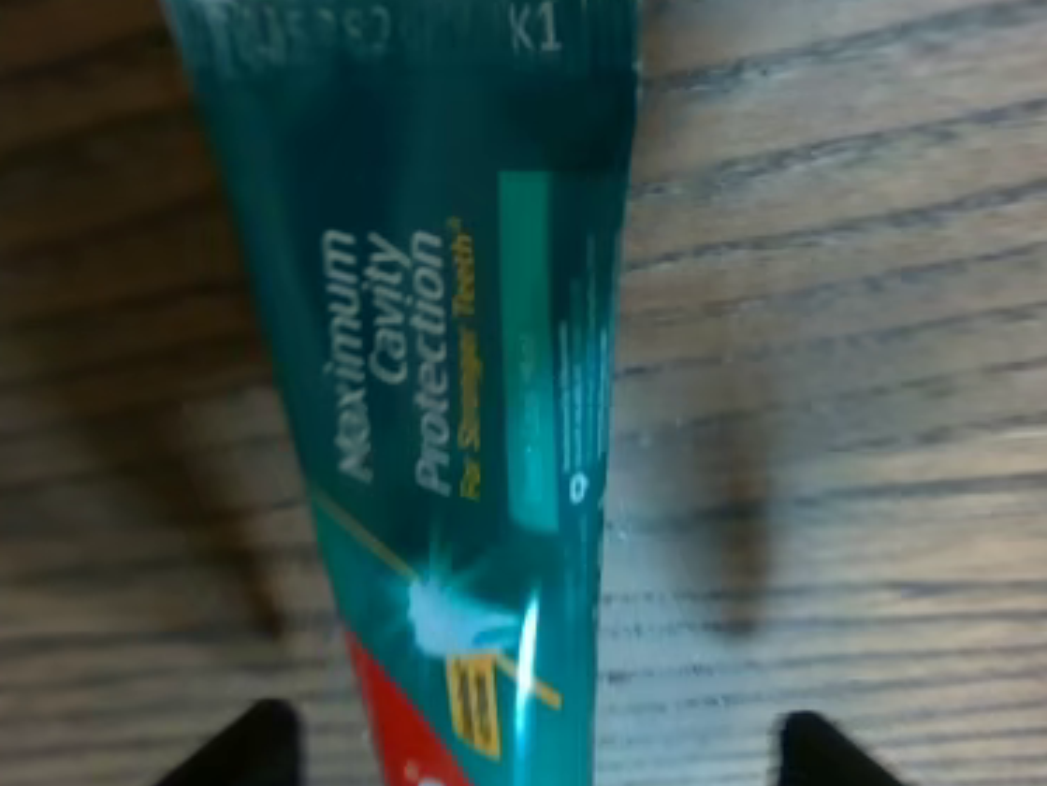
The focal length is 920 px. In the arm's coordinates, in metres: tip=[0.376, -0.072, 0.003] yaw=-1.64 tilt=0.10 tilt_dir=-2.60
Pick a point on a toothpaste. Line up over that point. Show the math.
Toothpaste: pixel (414, 85)
Spot straight below the gripper: (536, 744)
Offset right in the picture ~ -0.009 m
Offset up in the picture ~ 0.066 m
Picture right, in the arm's axes = (cos(yaw), sin(yaw)) = (cos(-1.64), sin(-1.64)) = (-0.069, -0.998)
Picture up, in the arm's axes = (-sin(yaw), cos(yaw)) = (0.998, -0.069)
Move = offset right * picture right + offset up * picture up = -0.009 * (-0.069, -0.998) + 0.066 * (0.998, -0.069) = (0.066, 0.004) m
New position = tip + move = (0.376, -0.072) + (0.066, 0.004) = (0.442, -0.068) m
Distance to move = sqrt(0.066**2 + 0.004**2) = 0.066 m
Lined up to begin with (within 0.02 m)? 0.066 >= 0.02, so no
